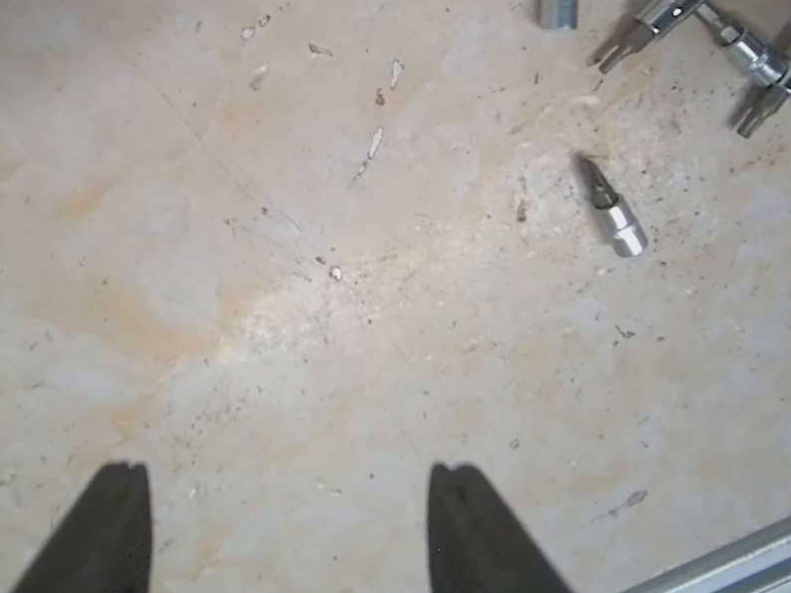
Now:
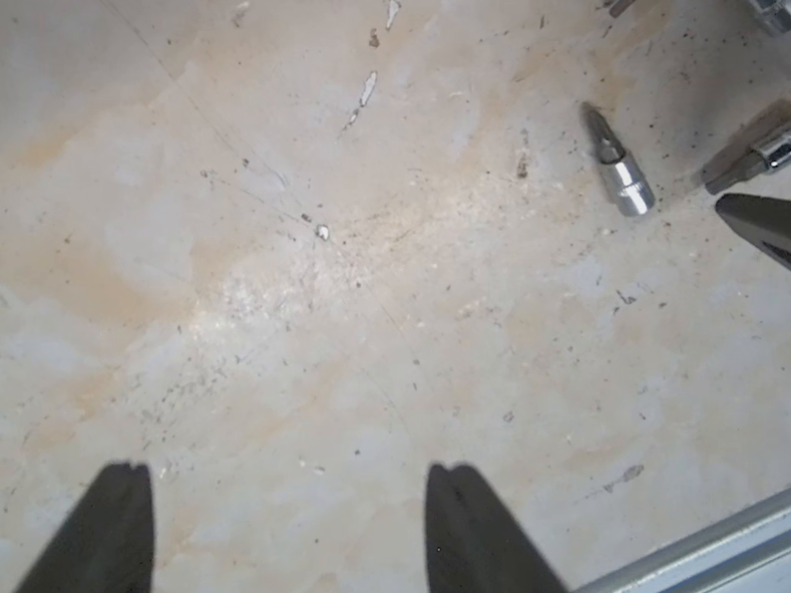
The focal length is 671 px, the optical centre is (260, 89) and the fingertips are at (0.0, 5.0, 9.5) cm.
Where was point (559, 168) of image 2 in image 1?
[556, 212]
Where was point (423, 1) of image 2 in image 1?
[424, 62]
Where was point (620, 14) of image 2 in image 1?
[610, 70]
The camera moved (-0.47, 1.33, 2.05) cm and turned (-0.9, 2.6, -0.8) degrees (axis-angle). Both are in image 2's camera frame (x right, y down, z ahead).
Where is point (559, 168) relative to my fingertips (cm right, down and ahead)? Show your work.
Same point in image 1: (556, 212)
Lens distortion: small
Corrected for the turn = (556, 212) rotated by (0.9, -2.6, 0.8) degrees = (518, 203)
Parallax in x = 518 − 559 = -41 px
Pixels from centre = 518 − 260 = 258 px
Depth = (focal length × move right − pixels from centre × move ahead) / parallax = (671 × (-0.47) − 258 × 2.05) / (-41) = (-315.37 − 528.9) / (-41) = -844.27 / (-41) = 20.6 cm
Right of the camera ≈ 9.2 cm
Down from the camera ≈ 2.2 cm
Offset = (right, down, depth) − fingertips = (9.2, 2.2, 20.6) − (0.0, 5.0, 9.5) = (9.2, -2.8, 11.1) cm
Is that point where the fingertips would close? no
